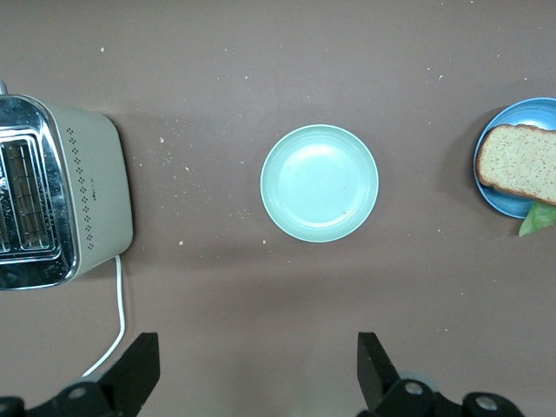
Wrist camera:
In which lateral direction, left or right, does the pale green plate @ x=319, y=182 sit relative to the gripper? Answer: Should be right.
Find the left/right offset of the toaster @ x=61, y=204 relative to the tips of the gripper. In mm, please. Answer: Should be 268 mm left.
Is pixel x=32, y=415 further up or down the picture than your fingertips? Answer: In the picture, pixel x=32, y=415 appears further down.
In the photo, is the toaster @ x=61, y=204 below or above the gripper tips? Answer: In the photo, the toaster @ x=61, y=204 is above the gripper tips.
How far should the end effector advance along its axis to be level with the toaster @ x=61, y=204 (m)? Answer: The toaster @ x=61, y=204: 0.263 m.
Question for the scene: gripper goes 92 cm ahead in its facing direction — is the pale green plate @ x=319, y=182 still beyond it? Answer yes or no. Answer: no
